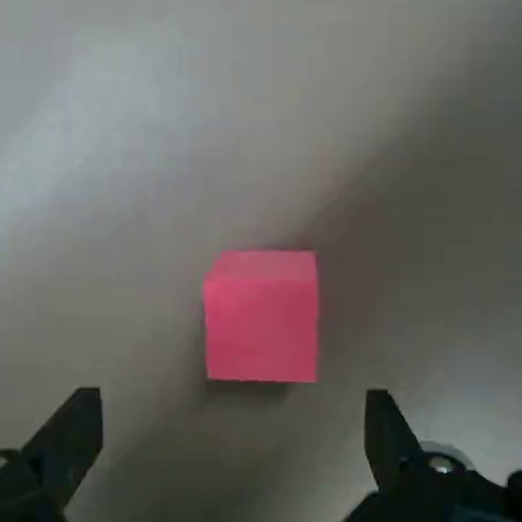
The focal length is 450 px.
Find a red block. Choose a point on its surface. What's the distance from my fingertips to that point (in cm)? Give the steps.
Where the fingertips would meet: at (236, 396), depth ≈ 15.6 cm
Red block: at (262, 308), depth ≈ 22.9 cm
Ahead = object depth - fingertip depth = 22.9 - 15.6 = 7.3 cm
Right of the fingertips ≈ 0.9 cm
Down from the fingertips ≈ -2.1 cm
Distance = sqrt(ahead^2 + right^2 + down^2) = sqrt(7.3^2 + 0.9^2 + (-2.1)^2) = 7.6 cm
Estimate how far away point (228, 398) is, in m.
0.316
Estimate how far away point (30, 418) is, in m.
0.336
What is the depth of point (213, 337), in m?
0.235
